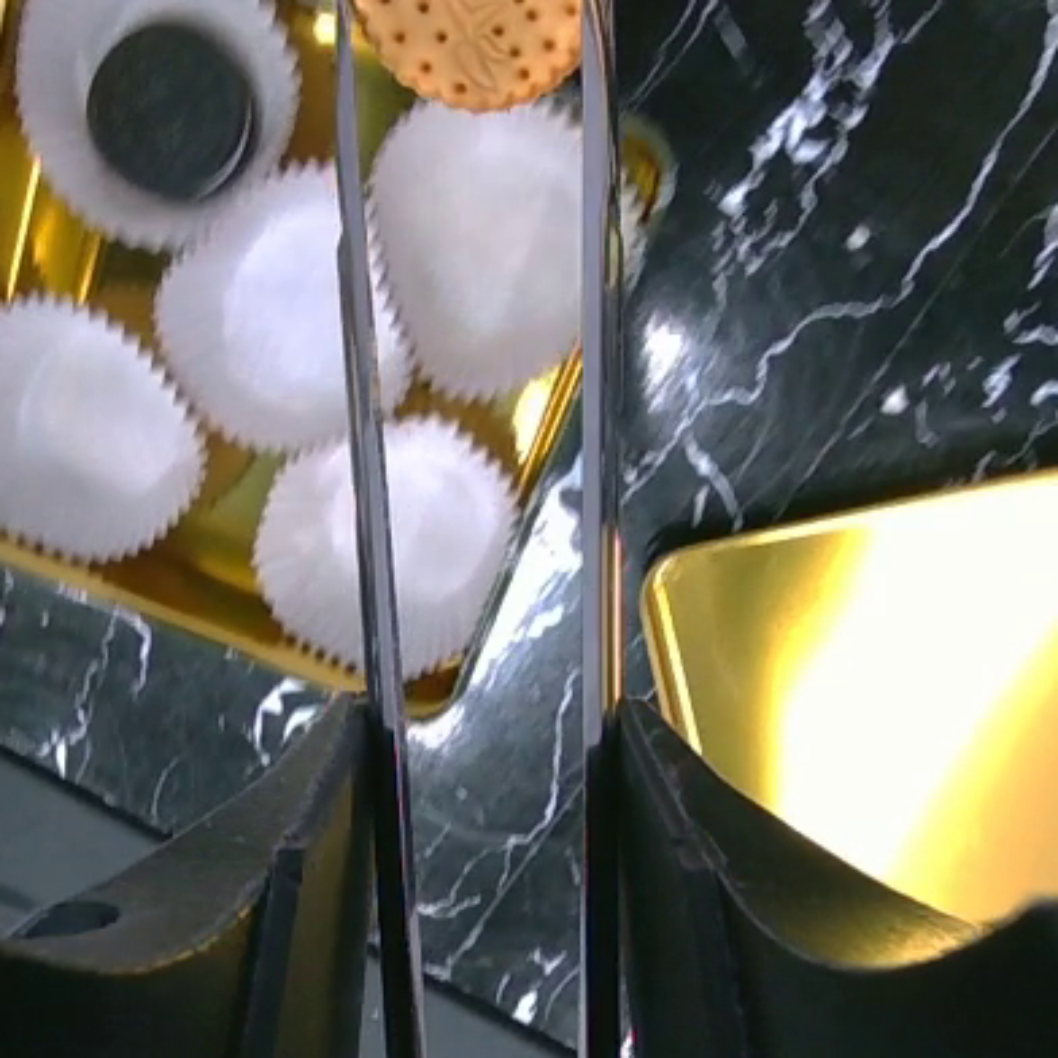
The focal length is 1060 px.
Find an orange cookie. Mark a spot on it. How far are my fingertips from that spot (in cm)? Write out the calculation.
Where the fingertips would meet: at (494, 721), depth ≈ 14.9 cm
Orange cookie: at (465, 6), depth ≈ 18.7 cm
Ahead = object depth - fingertip depth = 18.7 - 14.9 = 3.8 cm
Right of the fingertips ≈ -0.6 cm
Down from the fingertips ≈ -12.2 cm
Distance = √(ahead² + right² + down²) = √(3.8² + (-0.6)² + (-12.2)²) = 12.8 cm
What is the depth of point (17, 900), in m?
0.390
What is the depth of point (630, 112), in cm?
29.4
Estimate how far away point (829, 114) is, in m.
0.291
